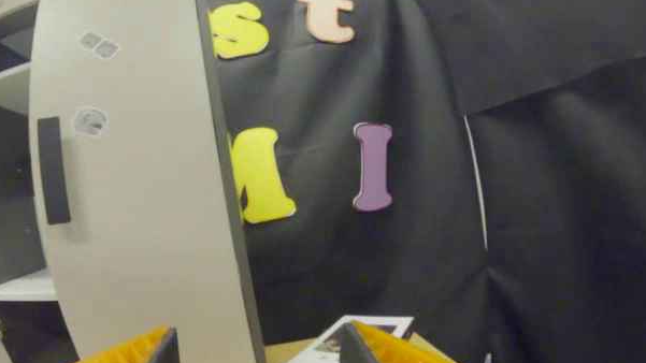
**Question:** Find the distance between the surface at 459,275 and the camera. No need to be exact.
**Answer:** It's roughly 1.09 m from the lens.

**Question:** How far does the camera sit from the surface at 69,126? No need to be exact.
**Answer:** That's 0.40 m.

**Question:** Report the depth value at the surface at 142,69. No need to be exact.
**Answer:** Roughly 0.44 m.

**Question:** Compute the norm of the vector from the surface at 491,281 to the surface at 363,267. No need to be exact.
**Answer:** Best guess: 0.47 m.

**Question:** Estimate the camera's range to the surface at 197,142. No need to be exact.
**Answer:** Depth: 0.46 m.

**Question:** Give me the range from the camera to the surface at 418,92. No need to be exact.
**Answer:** Depth: 1.11 m.

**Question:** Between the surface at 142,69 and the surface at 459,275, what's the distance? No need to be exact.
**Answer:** About 1.14 m apart.

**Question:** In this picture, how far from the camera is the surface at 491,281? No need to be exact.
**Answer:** Somewhere near 1.05 m.

